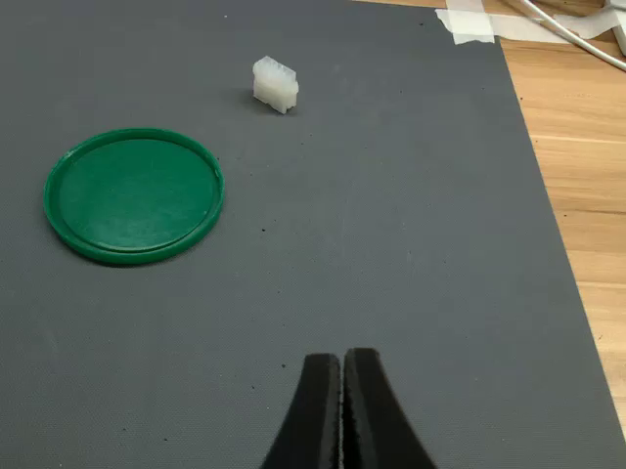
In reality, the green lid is 0.085m wide.
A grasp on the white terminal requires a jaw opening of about 0.030m.
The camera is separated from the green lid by 0.301m.
